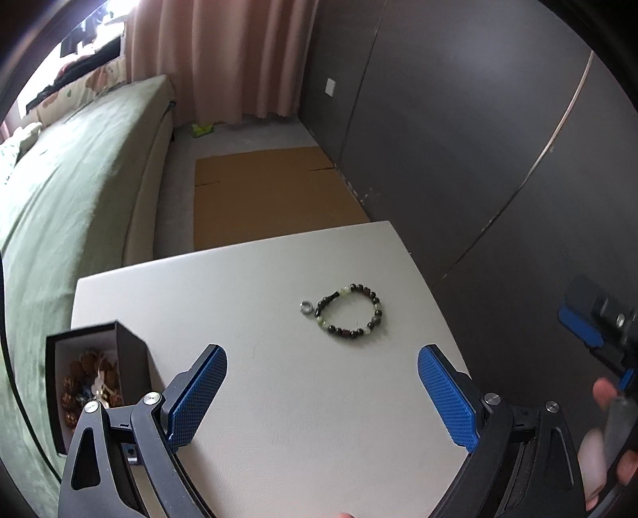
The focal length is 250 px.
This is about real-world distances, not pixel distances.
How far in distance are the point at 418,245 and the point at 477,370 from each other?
0.430 metres

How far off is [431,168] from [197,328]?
67.7 centimetres

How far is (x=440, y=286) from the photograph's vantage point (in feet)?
2.221

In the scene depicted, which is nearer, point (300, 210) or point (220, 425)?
point (220, 425)

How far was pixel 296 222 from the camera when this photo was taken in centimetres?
89.3

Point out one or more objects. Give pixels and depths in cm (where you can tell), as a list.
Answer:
- black box (94,383)
- dark wardrobe wall (479,140): 42.2 cm
- white table (279,399): 19.3 cm
- dark beaded bracelet (350,311)
- green-covered bed (68,191)

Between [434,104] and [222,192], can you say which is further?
[222,192]

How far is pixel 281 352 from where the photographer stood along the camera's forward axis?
0.216 metres

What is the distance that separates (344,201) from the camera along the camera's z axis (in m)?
1.000

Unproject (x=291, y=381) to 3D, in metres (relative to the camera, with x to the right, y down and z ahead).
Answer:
(-0.027, 0.093, 0.203)

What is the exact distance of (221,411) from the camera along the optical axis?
0.578 ft

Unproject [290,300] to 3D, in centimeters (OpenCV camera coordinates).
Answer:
(-3.1, 2.3, 24.4)

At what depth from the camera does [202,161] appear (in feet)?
3.359

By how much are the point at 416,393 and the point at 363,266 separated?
15.1 centimetres

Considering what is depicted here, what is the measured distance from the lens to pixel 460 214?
1.797ft

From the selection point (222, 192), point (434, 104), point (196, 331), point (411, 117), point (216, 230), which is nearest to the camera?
point (196, 331)

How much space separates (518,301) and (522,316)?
37mm

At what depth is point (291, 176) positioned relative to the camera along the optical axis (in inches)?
40.81
